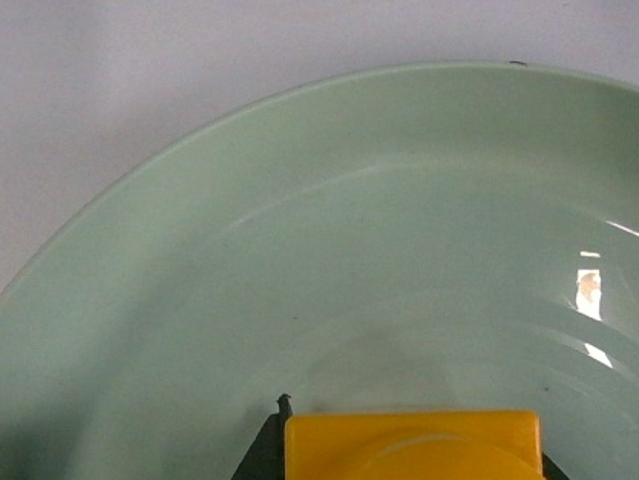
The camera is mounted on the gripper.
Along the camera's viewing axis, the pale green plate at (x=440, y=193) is 0.111 m out.
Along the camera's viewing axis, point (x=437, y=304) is 0.109 m out.
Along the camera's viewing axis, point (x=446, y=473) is 0.063 m out.
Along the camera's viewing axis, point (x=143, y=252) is 0.102 m out.
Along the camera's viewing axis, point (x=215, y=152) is 0.103 m out.
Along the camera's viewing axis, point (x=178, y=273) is 0.105 m out.
